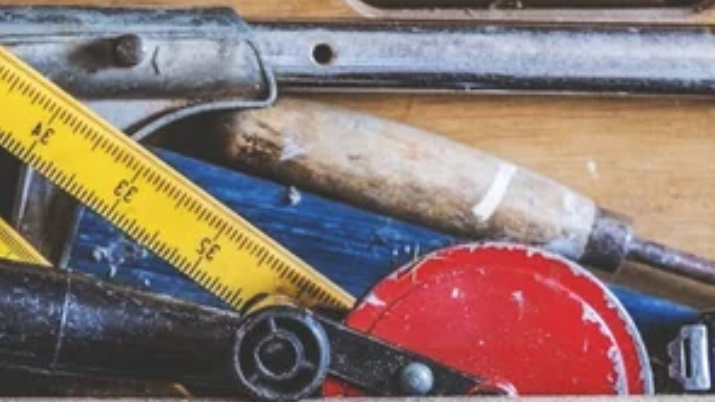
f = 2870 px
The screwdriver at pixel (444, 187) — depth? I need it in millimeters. 746 millimeters
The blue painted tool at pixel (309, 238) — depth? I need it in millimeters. 754 millimeters
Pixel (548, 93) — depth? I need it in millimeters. 766 millimeters
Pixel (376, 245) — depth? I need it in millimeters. 750 millimeters
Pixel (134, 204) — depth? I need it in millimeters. 713 millimeters
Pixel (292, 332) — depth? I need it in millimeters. 657 millimeters
